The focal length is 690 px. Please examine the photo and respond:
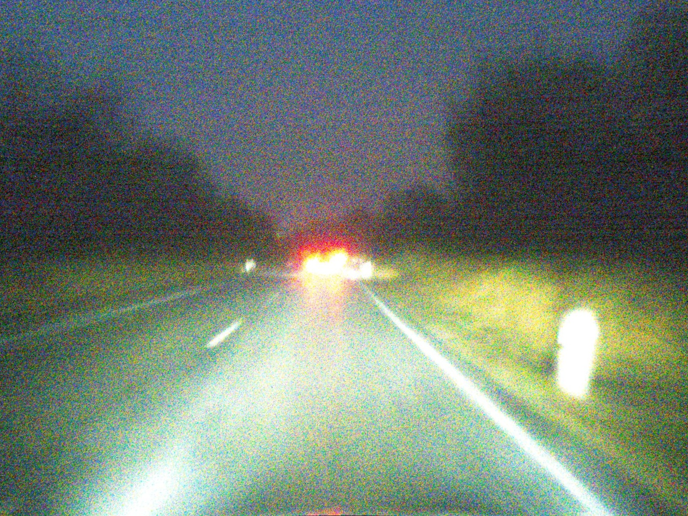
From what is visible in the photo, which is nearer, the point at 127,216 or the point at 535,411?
the point at 535,411

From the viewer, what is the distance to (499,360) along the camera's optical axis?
10910 millimetres

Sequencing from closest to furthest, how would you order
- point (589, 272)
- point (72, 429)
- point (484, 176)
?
point (72, 429) → point (589, 272) → point (484, 176)

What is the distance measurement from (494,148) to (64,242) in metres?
18.7

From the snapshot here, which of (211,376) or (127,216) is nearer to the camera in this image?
(211,376)

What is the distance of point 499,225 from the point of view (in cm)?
2834

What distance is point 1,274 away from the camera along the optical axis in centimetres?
2297

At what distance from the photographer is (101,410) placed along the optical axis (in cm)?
684

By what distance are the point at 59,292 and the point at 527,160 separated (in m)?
17.0

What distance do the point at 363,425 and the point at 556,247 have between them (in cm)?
1629

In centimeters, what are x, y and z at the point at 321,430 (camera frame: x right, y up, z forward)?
(-20, -145, 616)

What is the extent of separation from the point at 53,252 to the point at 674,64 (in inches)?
1004

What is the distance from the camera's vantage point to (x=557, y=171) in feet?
70.5

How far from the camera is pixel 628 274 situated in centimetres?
1611

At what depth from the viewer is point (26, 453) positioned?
5.31 meters

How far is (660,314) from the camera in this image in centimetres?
1281

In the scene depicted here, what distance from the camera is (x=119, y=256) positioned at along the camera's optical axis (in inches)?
1444

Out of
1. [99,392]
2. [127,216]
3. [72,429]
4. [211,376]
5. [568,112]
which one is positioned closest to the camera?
[72,429]

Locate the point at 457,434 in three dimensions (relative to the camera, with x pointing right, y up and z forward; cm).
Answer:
(101, -149, 617)

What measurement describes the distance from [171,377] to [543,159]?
17305mm

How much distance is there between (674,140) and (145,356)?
1034 cm

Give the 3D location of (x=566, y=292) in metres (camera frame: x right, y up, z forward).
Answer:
(5.53, -0.82, 17.31)
